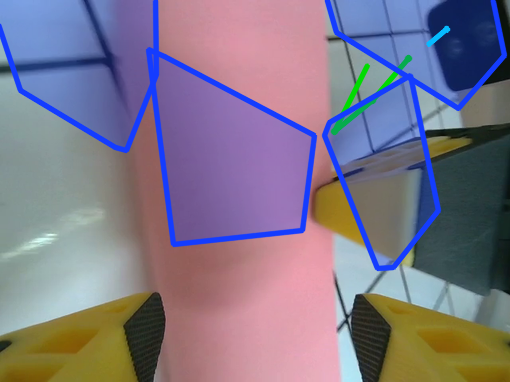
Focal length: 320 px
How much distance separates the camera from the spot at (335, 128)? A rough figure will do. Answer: Close to 0.24 m.
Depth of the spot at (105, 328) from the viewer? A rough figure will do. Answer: It's 0.07 m away.
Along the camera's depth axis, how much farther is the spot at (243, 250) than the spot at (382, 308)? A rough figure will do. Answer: By about 0.04 m.
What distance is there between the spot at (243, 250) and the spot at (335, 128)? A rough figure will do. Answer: Roughly 0.16 m in a straight line.
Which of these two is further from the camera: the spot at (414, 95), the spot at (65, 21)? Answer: Looks like the spot at (414, 95).
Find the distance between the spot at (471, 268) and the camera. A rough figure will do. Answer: The camera is 0.11 m from the spot at (471, 268).
